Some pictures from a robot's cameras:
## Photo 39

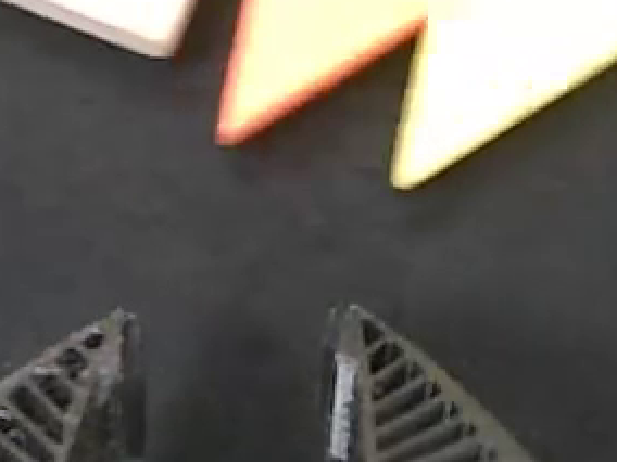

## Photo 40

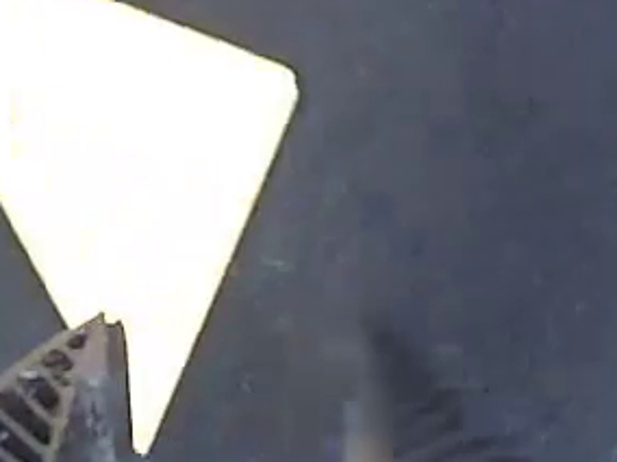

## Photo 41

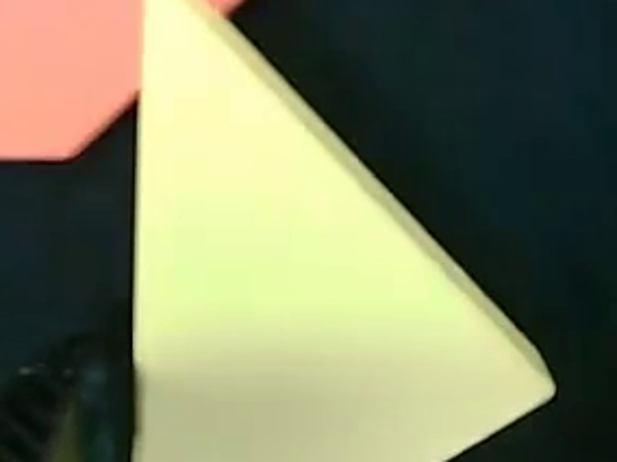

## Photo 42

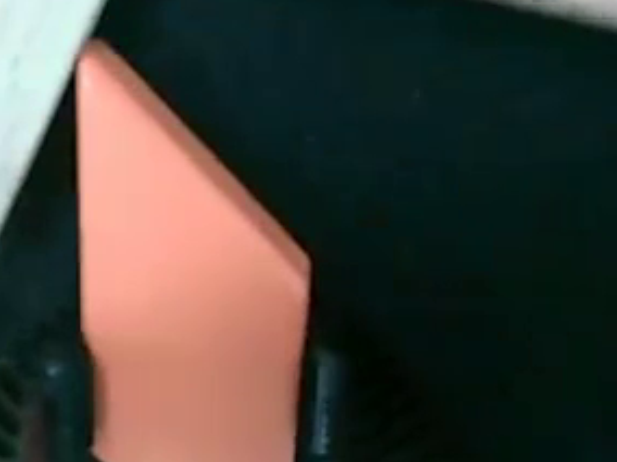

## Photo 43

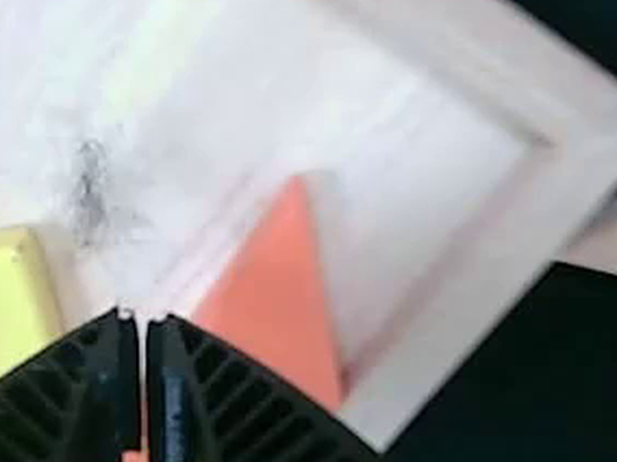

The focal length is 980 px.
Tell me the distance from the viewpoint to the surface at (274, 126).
About 13.8 centimetres
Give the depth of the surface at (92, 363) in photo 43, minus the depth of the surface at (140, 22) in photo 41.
2.1 centimetres
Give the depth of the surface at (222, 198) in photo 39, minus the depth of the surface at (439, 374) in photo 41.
3.1 centimetres
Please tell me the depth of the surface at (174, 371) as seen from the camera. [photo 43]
About 11.7 centimetres
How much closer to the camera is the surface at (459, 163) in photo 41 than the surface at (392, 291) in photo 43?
3.7 centimetres
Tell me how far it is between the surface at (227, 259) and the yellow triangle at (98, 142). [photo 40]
About 3.1 centimetres
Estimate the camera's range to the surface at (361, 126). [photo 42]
About 11.2 centimetres
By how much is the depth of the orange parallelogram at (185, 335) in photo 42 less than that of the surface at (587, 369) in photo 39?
3.4 centimetres
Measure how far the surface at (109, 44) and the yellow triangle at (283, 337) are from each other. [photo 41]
About 3.8 centimetres
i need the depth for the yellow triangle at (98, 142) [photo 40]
About 15.5 centimetres
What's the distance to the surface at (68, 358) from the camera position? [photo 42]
About 11.3 centimetres
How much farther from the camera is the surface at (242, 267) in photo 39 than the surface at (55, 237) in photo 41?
3.1 centimetres
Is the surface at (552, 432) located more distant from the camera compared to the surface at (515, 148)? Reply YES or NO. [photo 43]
YES
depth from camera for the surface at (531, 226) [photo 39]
About 14.7 centimetres
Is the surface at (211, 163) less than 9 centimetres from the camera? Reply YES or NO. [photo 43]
NO
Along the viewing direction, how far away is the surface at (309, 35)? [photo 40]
About 16.1 centimetres
